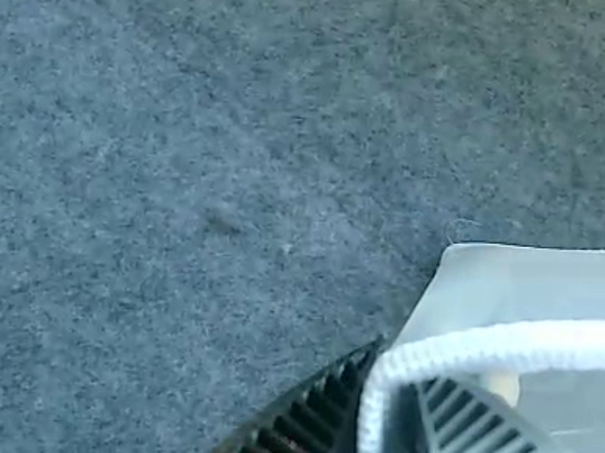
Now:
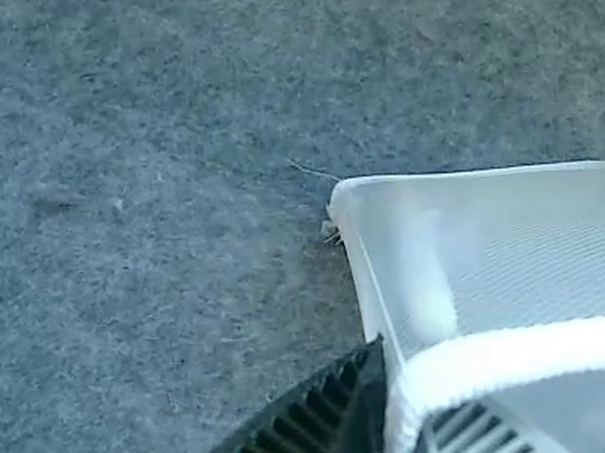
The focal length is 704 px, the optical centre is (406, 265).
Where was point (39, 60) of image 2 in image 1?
[259, 87]
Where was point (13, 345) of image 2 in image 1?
[138, 347]
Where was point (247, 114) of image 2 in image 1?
[432, 207]
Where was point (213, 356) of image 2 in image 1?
hidden
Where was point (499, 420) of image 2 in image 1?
on the gripper
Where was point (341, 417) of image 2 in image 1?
on the gripper
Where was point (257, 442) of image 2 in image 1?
on the gripper
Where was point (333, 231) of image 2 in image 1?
hidden
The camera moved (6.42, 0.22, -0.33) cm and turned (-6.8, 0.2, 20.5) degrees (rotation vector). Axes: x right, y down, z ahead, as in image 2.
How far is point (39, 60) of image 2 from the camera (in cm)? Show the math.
Same point in image 1: (259, 87)
Lens distortion: small
With the camera's turn undone = (259, 87) rotated by (6.8, -0.2, -20.5) degrees = (182, 63)
Shift in x = 182 − 39 = 143 px
Pixels from centre = 182 − 406 = -224 px
Depth = (focal length × move right − pixels from centre × move ahead) / shift = (704 × 6.42 − (-224) × (-0.33)) / 143 = (4519.68 − 73.92) / 143 = 4445.76 / 143 = 31.1 cm
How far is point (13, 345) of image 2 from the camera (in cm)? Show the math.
Same point in image 1: (138, 347)
Lens distortion: small
With the camera's turn undone = (138, 347) rotated by (6.8, -0.2, -20.5) degrees = (170, 353)
Shift in x = 170 − 13 = 157 px
Pixels from centre = 170 − 406 = -236 px
Depth = (focal length × move right − pixels from centre × move ahead) / shift = (704 × 6.42 − (-236) × (-0.33)) / 157 = (4519.68 − 77.88) / 157 = 4441.8 / 157 = 28.3 cm
